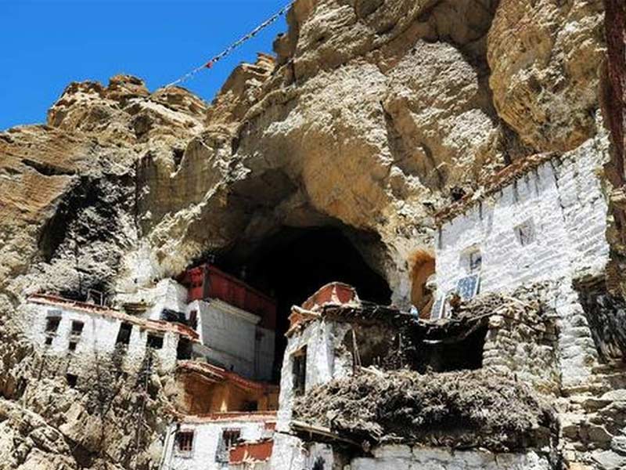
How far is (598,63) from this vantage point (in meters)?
18.6

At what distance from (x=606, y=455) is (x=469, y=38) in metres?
20.5

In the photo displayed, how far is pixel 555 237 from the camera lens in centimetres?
1661

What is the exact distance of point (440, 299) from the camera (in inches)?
803

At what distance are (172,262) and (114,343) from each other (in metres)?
6.60

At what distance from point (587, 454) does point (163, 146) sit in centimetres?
3132

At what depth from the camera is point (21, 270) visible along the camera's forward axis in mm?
32250

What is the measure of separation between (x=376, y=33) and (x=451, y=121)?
737cm

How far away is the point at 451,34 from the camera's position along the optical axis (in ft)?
94.2

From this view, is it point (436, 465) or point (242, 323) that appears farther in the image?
point (242, 323)

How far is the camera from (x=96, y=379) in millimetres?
29844

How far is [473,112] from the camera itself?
26141mm

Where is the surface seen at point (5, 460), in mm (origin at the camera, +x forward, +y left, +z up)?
(25797, 12682, -9322)

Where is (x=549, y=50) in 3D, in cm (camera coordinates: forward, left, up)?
(2089, -792, 616)

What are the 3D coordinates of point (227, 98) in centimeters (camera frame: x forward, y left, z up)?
(4162, 571, 910)

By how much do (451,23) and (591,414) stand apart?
67.1 feet

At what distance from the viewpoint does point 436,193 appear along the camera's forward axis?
85.4 ft

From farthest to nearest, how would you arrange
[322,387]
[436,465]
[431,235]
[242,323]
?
[242,323], [431,235], [322,387], [436,465]

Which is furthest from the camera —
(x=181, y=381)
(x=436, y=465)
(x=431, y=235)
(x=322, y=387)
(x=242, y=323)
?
(x=242, y=323)

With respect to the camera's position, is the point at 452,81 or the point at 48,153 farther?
the point at 48,153

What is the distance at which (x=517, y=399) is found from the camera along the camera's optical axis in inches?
493

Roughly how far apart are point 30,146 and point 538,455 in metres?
34.0
